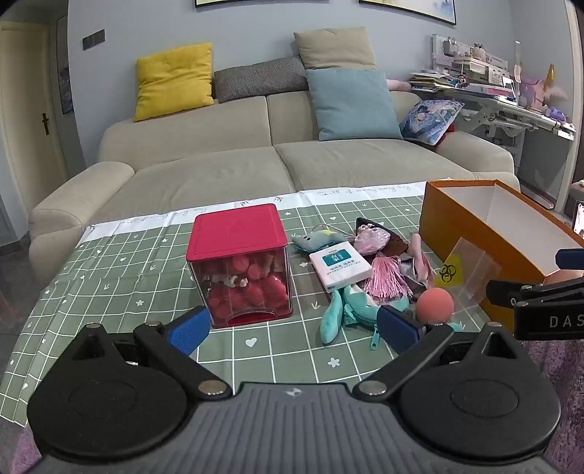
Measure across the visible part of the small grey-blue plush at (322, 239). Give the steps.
Real span ≈ 9.1 cm
Opposite edges: (294, 245), (346, 235)
Span in the image = √((346 − 294)² + (245 − 235)²) = 53 px
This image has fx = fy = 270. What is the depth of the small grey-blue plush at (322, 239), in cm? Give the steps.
Distance from the camera = focal length × real span ÷ span in the image = 270 × 9.1 ÷ 53 = 46.4 cm
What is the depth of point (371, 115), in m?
1.21
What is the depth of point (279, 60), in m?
1.28
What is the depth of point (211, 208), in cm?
71.0
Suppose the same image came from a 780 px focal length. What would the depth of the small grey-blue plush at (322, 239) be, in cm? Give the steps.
Distance from the camera = focal length × real span ÷ span in the image = 780 × 9.1 ÷ 53 = 133.9 cm
